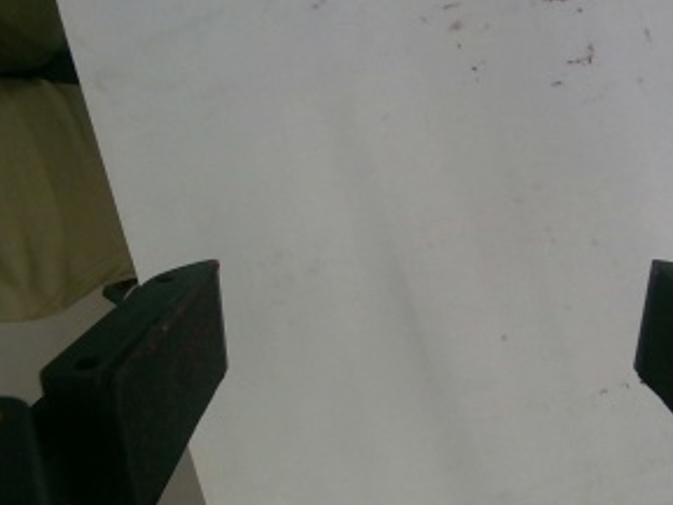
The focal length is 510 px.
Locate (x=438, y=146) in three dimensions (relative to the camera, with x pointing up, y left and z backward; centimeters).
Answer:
(5.3, -5.0, -24.8)

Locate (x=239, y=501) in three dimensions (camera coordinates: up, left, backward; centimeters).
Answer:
(-12.3, 4.7, -25.5)

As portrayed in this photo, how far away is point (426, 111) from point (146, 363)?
20.9cm

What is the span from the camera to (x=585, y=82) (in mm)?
242

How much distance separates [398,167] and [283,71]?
74mm

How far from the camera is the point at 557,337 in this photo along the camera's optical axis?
0.796ft

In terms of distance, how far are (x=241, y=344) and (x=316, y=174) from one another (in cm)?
9.2

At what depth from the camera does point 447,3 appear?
0.247 meters

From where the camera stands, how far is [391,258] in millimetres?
249

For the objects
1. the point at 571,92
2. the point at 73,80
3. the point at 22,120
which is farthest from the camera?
the point at 73,80

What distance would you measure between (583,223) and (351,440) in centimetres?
15.7

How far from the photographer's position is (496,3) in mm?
245

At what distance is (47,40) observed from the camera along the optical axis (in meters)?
0.436

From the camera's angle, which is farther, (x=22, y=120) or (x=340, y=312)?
(x=22, y=120)

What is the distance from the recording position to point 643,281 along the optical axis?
0.240 meters

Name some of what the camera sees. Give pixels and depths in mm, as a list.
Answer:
- bare white sheet (414, 188): 249 mm

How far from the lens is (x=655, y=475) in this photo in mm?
238

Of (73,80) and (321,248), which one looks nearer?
(321,248)
